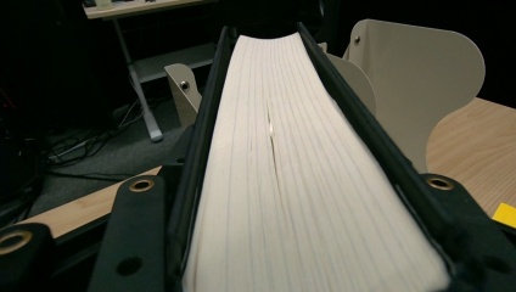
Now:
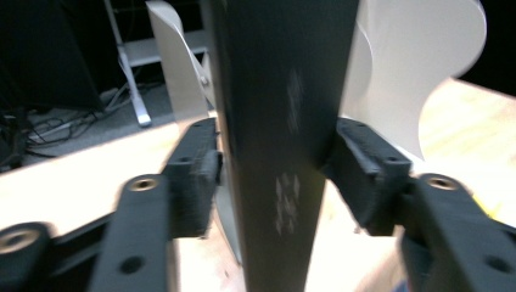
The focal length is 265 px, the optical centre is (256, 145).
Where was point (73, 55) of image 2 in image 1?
[86, 77]
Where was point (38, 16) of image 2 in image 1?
[53, 43]
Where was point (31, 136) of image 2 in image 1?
[50, 157]
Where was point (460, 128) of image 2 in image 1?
[469, 146]
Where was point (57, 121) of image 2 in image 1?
[73, 140]
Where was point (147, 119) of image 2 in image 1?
[159, 134]
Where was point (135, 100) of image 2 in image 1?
[146, 116]
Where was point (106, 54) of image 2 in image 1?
[117, 72]
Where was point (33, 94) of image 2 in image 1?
[50, 116]
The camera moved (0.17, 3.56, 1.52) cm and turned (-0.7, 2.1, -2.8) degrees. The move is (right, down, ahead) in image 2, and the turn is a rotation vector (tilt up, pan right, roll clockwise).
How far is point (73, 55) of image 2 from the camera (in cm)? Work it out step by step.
Match in image 1: (86, 77)
Lens distortion: small
Corrected for the turn = (86, 77) rotated by (0.7, -2.1, 2.8) degrees = (75, 63)
Parallax in y = 63 - 55 = 8 px, too small to triangulate
Estimated depth ≈ 126.3 cm
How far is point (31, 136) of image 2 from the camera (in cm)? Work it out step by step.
Match in image 1: (50, 157)
Lens distortion: small
Corrected for the turn = (50, 157) rotated by (0.7, -2.1, 2.8) degrees = (34, 143)
Parallax in y = 143 - 136 = 7 px, too small to triangulate
Estimated depth ≈ 146.9 cm
